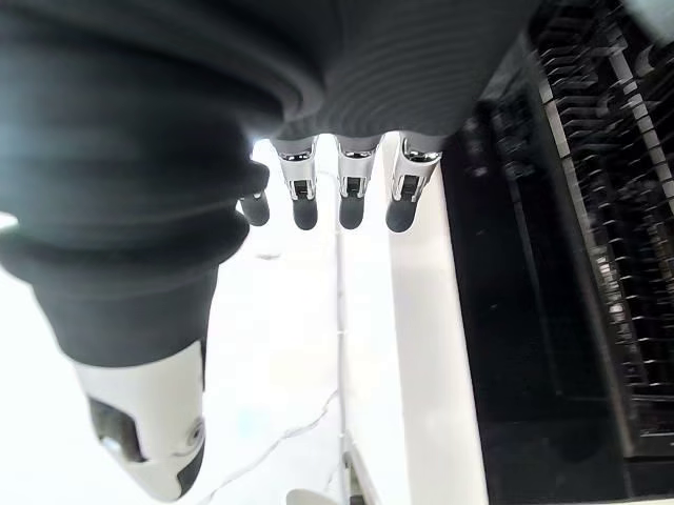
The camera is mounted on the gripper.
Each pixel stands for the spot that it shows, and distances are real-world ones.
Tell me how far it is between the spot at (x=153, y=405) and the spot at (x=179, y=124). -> 60 millimetres.
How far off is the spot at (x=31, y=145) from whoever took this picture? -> 48 millimetres.
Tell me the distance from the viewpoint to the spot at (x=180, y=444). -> 84 millimetres.
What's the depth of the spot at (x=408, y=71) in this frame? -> 68 millimetres.
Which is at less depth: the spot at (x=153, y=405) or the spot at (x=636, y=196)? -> The spot at (x=153, y=405).
